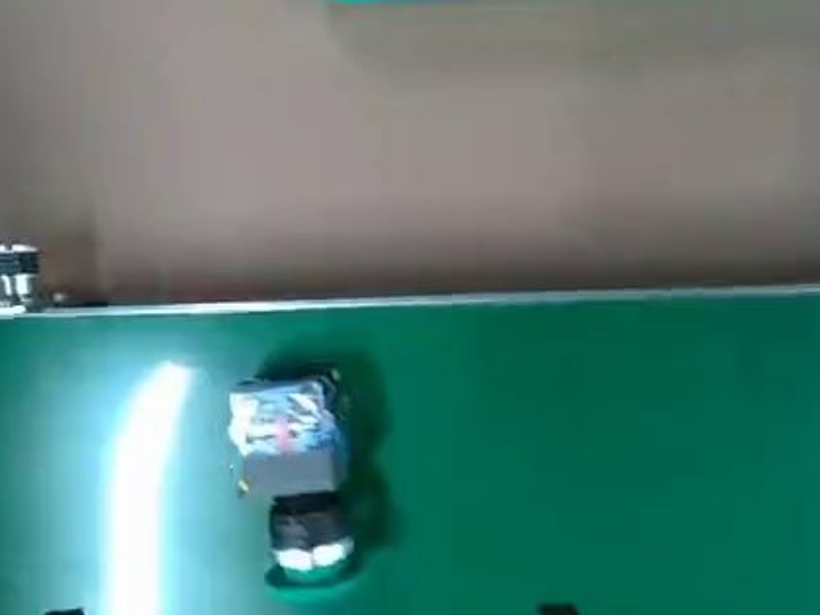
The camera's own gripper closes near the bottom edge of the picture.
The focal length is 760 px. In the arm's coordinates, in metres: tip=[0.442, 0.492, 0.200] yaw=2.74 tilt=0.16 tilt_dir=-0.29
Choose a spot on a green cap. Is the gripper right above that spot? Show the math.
Green cap: at (314, 576)
Spot straight below the gripper: (394, 447)
Gap right in the picture ≈ -0.028 m
Gap up in the picture ≈ -0.046 m
Picture right, in the arm's axes = (cos(yaw), sin(yaw)) = (cos(2.74), sin(2.74)) = (-0.920, 0.391)
Picture up, in the arm's axes = (-sin(yaw), cos(yaw)) = (-0.391, -0.920)
Move = gap right * picture right + gap up * picture up = -0.028 * (-0.920, 0.391) + (-0.046) * (-0.391, -0.920) = (0.044, 0.031) m
Goal = tip + move = (0.442, 0.492) + (0.044, 0.031) = (0.486, 0.523) m
Length of the move = sqrt(0.044^2 + 0.031^2) = 0.054 m
Lined up (within 0.02 m)? 0.054 >= 0.02, so no
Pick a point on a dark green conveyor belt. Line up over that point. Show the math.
Dark green conveyor belt: at (672, 482)
Spot straight below the gripper: (394, 447)
Gap right in the picture ≈ 0.098 m
Gap up in the picture ≈ -0.009 m
Picture right, in the arm's axes = (cos(yaw), sin(yaw)) = (cos(2.74), sin(2.74)) = (-0.920, 0.391)
Picture up, in the arm's axes = (-sin(yaw), cos(yaw)) = (-0.391, -0.920)
Move = gap right * picture right + gap up * picture up = 0.098 * (-0.920, 0.391) + (-0.009) * (-0.391, -0.920) = (-0.087, 0.047) m
Goal = tip + move = (0.442, 0.492) + (-0.087, 0.047) = (0.355, 0.539) m
Length of the move = sqrt((-0.087)^2 + 0.047^2) = 0.099 m
Lined up before moving (within 0.02 m)? 0.099 >= 0.02, so no
